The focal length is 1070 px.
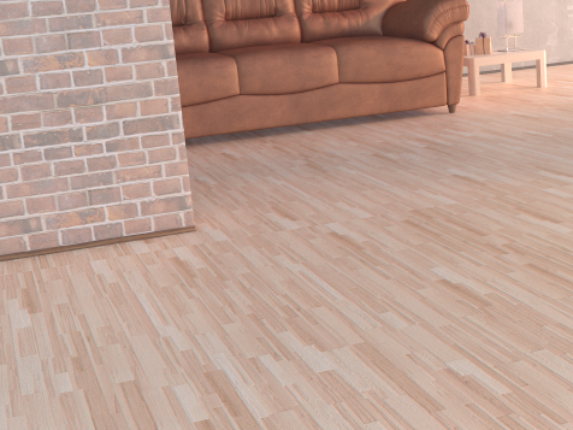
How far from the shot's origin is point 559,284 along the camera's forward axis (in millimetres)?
2774

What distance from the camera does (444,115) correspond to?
6.03 m

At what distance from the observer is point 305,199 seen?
13.5 feet

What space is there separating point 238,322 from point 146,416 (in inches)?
22.7

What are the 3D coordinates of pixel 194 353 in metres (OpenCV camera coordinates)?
(-0.22, 0.33, 2.53)

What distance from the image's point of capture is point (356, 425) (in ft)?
6.70

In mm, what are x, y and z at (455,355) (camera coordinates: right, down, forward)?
(375, 312, 2348)

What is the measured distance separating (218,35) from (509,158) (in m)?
2.26

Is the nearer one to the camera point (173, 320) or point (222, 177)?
point (173, 320)

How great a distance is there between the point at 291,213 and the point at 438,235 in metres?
0.69

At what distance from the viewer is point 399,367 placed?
2311 mm

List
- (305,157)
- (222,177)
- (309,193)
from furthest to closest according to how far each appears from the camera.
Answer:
(305,157), (222,177), (309,193)

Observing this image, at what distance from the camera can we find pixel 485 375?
222 centimetres

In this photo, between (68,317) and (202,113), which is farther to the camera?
(202,113)

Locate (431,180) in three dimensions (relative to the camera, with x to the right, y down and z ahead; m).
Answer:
(0.58, -0.14, 4.27)

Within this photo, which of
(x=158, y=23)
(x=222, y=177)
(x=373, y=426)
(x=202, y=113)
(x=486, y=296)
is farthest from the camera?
(x=202, y=113)

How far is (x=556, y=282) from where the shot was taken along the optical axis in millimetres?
2797

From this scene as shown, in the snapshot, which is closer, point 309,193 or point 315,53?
point 309,193

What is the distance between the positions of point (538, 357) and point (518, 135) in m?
2.97

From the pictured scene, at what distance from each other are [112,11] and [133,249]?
790 mm

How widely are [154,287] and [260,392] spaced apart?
36.8 inches

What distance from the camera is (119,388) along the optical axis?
7.74 ft

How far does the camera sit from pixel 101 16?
3544 mm
